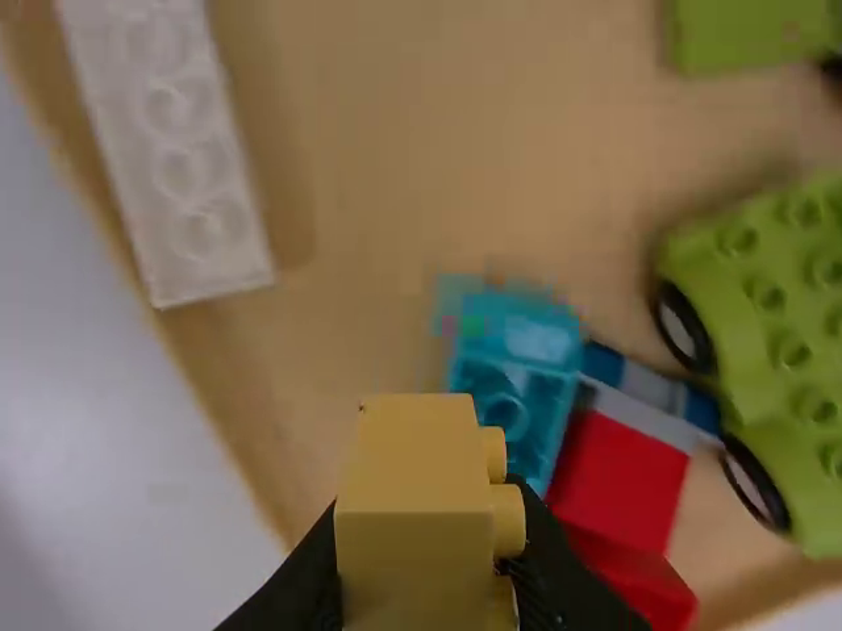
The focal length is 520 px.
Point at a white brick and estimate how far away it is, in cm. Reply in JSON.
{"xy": [171, 145], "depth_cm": 13.3}
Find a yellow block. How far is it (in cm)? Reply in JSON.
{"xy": [413, 485], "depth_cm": 6.3}
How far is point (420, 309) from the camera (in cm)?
15.3
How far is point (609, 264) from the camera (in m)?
0.153
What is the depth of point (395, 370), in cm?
15.6
